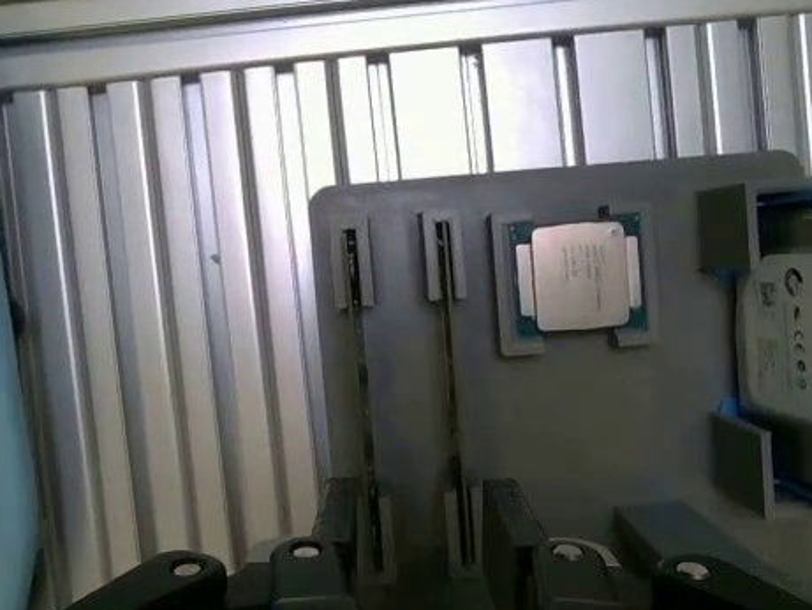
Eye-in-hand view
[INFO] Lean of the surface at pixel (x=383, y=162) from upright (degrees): 90 deg
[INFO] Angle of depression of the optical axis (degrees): 86 deg
